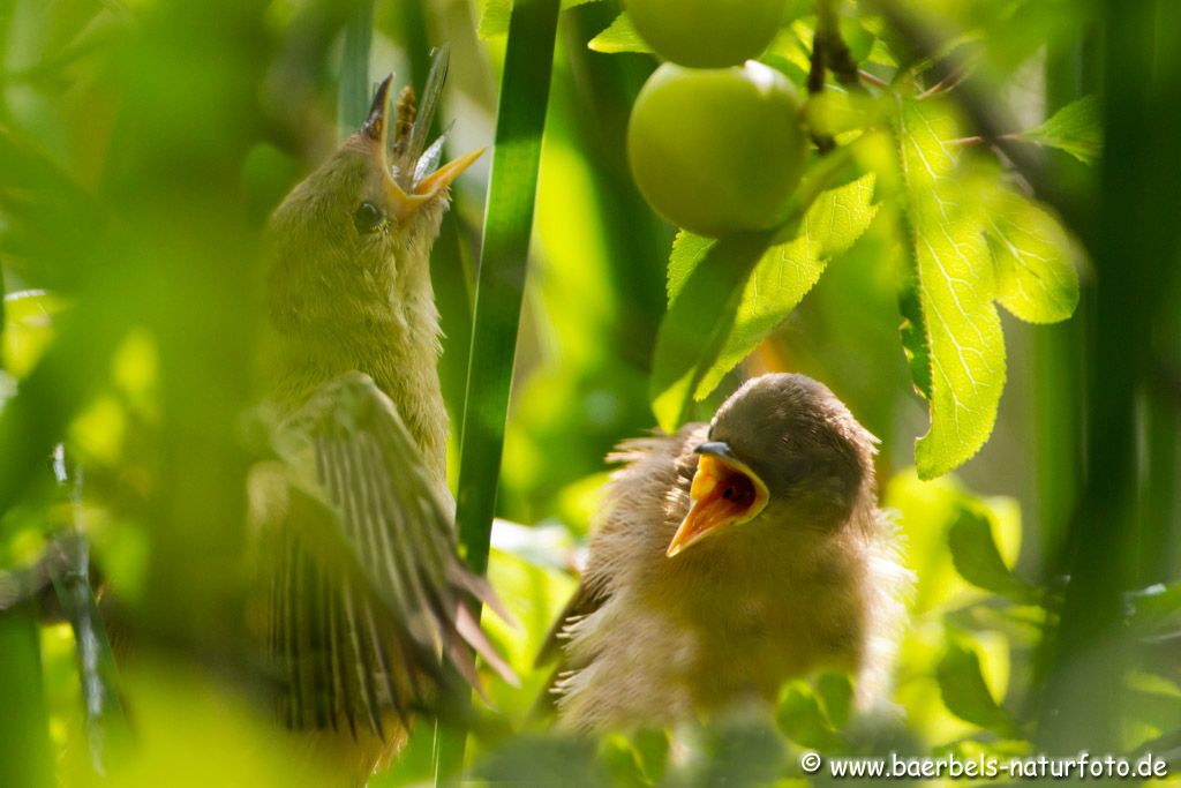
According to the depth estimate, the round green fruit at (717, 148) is 256 mm from the camera.
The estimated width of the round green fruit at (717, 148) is 25 mm.
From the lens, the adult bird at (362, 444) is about 293 mm away.
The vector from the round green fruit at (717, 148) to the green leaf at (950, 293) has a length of 48 mm.
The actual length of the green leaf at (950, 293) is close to 54 mm.
